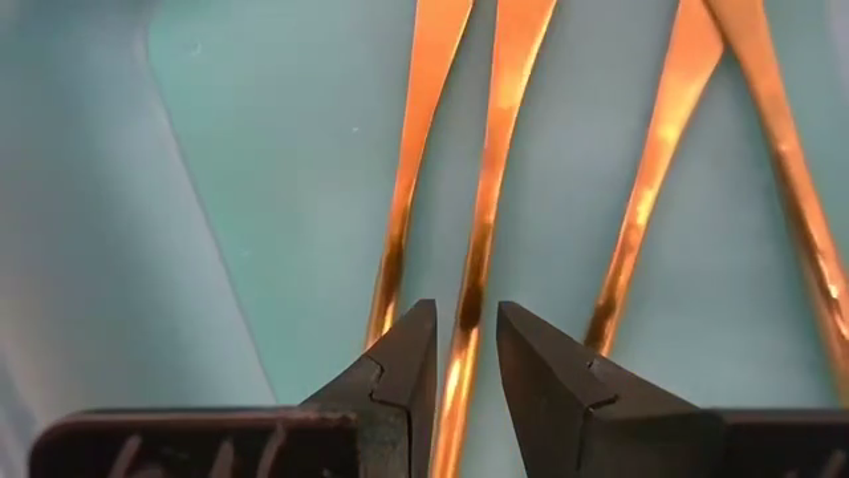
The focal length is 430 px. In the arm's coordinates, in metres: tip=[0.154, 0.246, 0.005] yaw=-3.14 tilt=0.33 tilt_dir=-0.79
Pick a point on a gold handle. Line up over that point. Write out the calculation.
Gold handle: pixel (467, 325)
Where the gripper would land: (472, 309)
Error right in the image ~ -0.002 m
Error up in the image ~ -0.005 m
Image right, in the arm's axes = (cos(yaw), sin(yaw)) = (cos(-3.14), sin(-3.14)) = (-1.000, -0.002)
Image up, in the arm's axes = (-sin(yaw), cos(yaw)) = (0.002, -1.000)
Move = error right * image right + error up * image up = -0.002 * (-1.000, -0.002) + (-0.005) * (0.002, -1.000) = (0.002, 0.005) m
Target = tip + move = (0.154, 0.246) + (0.002, 0.005) = (0.156, 0.251) m
Distance to move = sqrt(0.002**2 + 0.005**2) = 0.005 m
Lined up already (within 0.02 m)? 0.005 < 0.02, so yes
